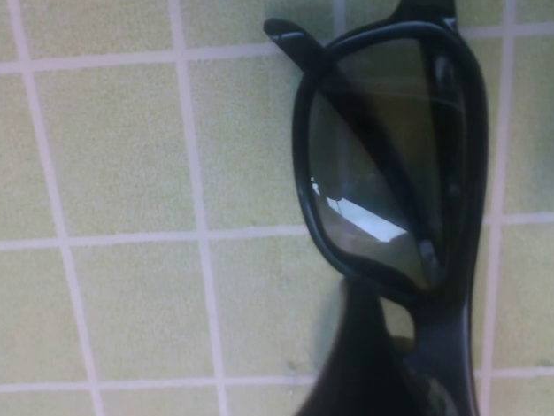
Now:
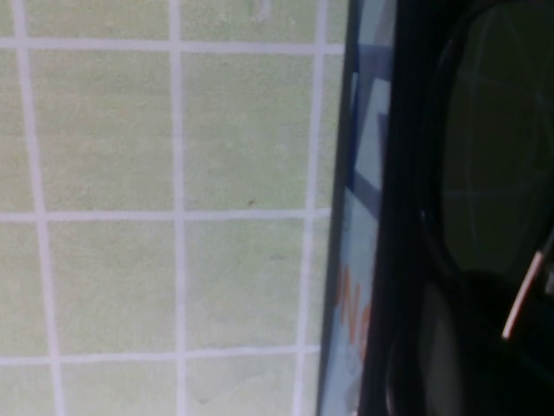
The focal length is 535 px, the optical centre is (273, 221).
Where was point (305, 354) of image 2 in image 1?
out of view
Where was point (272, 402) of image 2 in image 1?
out of view
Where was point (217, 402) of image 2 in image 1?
out of view
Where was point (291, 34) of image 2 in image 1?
out of view
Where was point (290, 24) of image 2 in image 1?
out of view
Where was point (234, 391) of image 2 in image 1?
out of view
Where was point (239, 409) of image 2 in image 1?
out of view
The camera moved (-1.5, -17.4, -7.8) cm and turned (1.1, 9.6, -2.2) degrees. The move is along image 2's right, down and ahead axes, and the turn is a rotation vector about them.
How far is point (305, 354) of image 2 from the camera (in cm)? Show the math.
Same point in image 1: out of view, so can't triangulate
Depth ≈ 18.1 cm
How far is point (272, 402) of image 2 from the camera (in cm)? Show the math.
Same point in image 1: out of view, so can't triangulate
Depth ≈ 18.6 cm
